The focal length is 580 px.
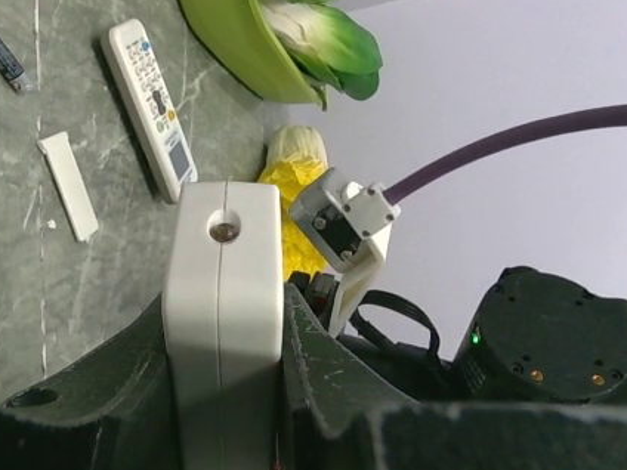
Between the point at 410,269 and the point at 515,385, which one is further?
the point at 410,269

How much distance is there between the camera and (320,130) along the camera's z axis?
949mm

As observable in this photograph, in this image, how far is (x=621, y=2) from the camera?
2.880 feet

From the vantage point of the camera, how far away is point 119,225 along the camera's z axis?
1.228 feet

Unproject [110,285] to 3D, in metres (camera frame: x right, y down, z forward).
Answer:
(-0.127, 0.032, 0.352)

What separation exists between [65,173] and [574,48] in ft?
2.650

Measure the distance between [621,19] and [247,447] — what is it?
3.150 ft

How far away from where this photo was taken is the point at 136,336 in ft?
0.333

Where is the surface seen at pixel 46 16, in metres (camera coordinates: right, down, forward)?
(-0.159, -0.130, 0.329)

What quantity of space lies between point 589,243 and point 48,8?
0.760 metres

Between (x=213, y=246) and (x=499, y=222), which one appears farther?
(x=499, y=222)

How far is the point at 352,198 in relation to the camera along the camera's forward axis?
269 millimetres

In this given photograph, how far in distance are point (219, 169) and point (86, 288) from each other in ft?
0.876

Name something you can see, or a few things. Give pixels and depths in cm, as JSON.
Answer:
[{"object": "small white strip", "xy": [68, 185], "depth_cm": 32.4}]

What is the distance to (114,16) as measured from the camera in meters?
0.411

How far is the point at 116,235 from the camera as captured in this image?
14.50 inches

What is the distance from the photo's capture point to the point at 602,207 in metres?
0.845

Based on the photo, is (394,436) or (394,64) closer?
(394,436)
